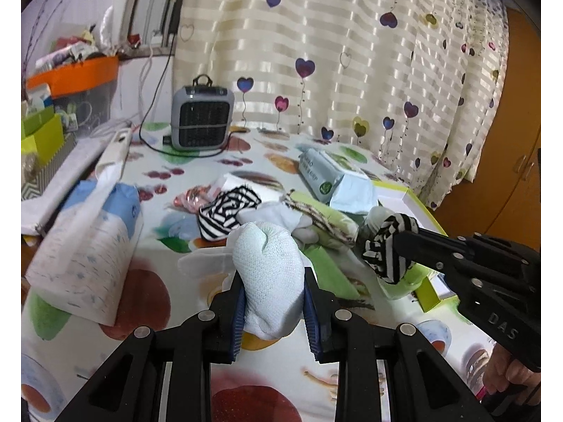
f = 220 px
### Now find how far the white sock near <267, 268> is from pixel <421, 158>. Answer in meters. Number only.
1.010

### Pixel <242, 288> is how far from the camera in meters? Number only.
0.099

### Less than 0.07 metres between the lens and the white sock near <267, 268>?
no

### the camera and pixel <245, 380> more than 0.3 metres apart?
no

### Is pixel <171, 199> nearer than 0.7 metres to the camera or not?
yes

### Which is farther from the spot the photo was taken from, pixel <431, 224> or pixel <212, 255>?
pixel <431, 224>

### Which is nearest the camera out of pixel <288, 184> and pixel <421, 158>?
pixel <288, 184>

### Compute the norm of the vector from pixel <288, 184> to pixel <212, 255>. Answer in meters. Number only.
0.292

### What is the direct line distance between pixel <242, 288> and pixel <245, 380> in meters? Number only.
0.112

